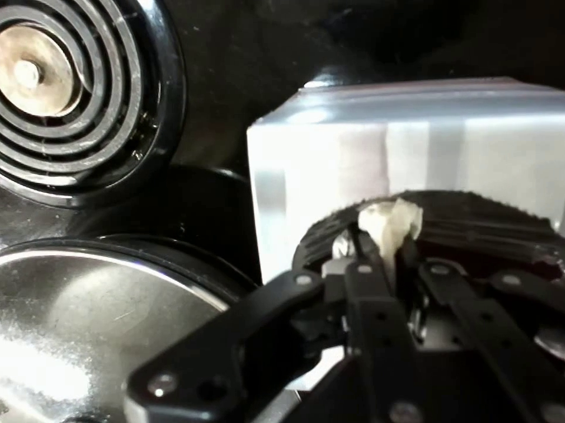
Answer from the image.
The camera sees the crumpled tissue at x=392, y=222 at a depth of 149 millimetres.
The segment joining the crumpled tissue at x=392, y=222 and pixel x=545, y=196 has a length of 52 millimetres.
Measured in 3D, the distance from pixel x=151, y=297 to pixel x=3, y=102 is 162 millimetres.
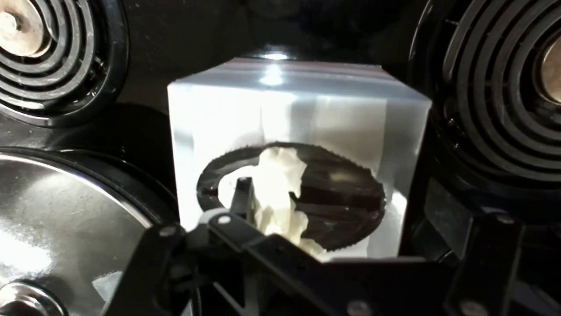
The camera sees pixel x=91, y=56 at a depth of 276 millimetres.
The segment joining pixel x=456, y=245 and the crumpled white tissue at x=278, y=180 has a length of 80 millimetres.
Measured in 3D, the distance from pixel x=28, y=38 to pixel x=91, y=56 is 55 millimetres.
